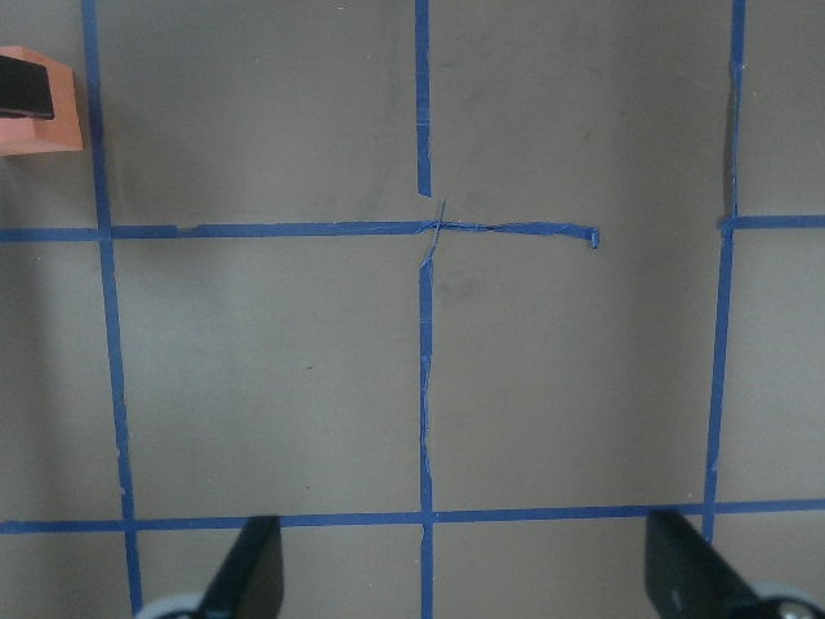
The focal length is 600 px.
The alignment correction needed for the orange block located at (23,136) in the gripper's frame is 10.4 in left and 5.8 in up.
Only counting the approach direction, the orange block located at (23,136) is forward of the fingertip plane by 9.2 in.
